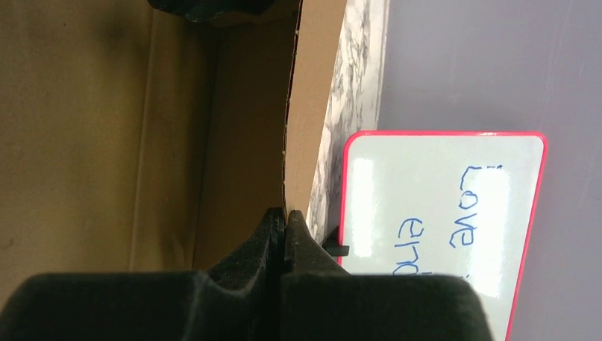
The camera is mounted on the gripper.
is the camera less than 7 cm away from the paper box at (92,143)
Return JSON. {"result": false}
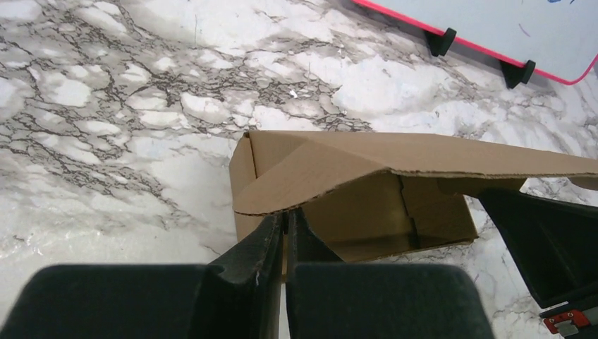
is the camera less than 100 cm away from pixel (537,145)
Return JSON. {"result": true}
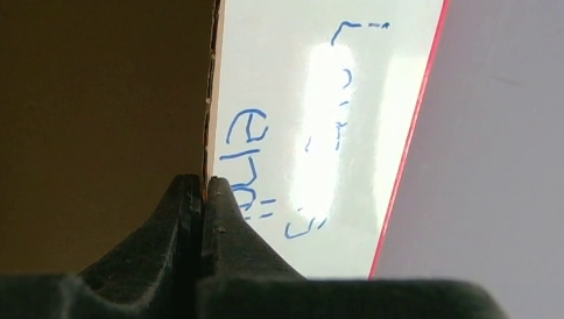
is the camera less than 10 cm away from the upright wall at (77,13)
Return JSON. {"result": false}
